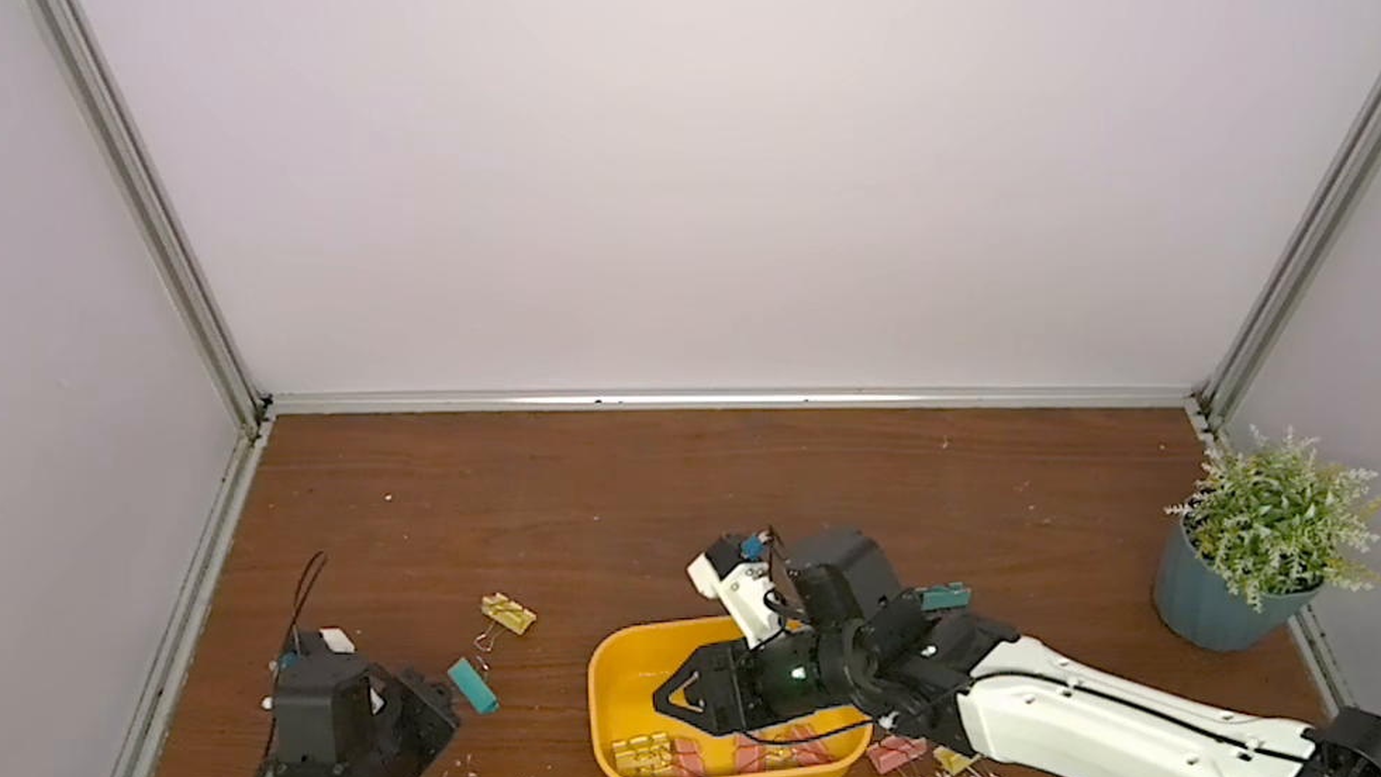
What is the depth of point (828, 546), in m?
0.678
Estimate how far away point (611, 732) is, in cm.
96.2
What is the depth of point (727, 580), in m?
0.777
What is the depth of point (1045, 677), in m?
0.572
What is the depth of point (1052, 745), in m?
0.566
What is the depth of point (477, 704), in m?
0.906
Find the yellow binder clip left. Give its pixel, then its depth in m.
(501, 614), 1.026 m
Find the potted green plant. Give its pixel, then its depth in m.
(1269, 521), 0.902 m
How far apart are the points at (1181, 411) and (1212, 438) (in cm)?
5.2
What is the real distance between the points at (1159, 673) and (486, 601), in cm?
67.0
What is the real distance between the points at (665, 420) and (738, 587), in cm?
47.0
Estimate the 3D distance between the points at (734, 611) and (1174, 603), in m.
0.494
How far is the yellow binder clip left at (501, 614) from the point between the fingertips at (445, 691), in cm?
14.5
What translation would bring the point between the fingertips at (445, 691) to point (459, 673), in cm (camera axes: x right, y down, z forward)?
0.7, -1.2, 2.3
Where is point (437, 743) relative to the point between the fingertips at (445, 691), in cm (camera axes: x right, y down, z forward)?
1.6, 2.0, -10.2
